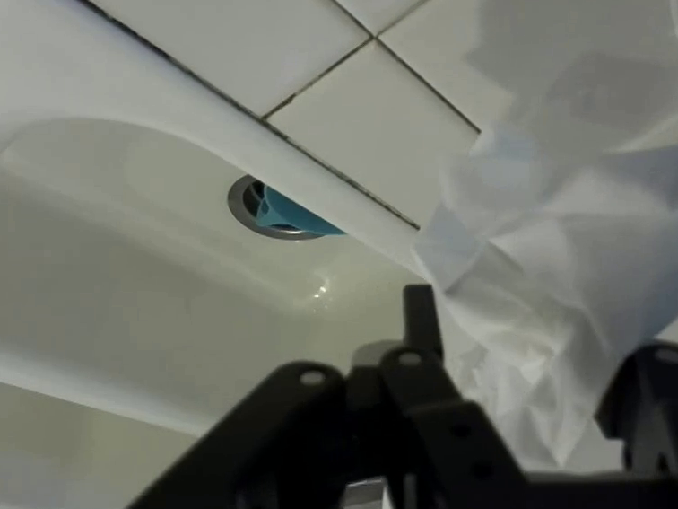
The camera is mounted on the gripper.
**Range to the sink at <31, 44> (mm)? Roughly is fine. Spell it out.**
two hundred twenty-three millimetres

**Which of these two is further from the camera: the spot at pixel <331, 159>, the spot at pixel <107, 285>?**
the spot at pixel <107, 285>

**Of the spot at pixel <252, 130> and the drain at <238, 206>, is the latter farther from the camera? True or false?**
true

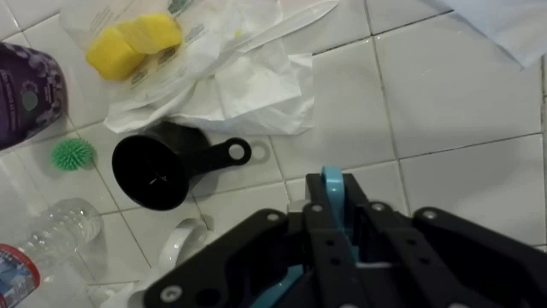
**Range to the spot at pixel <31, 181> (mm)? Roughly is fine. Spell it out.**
four hundred thirteen millimetres

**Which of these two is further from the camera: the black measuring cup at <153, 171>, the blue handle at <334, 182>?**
the black measuring cup

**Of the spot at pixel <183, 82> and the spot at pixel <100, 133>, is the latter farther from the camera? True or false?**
true

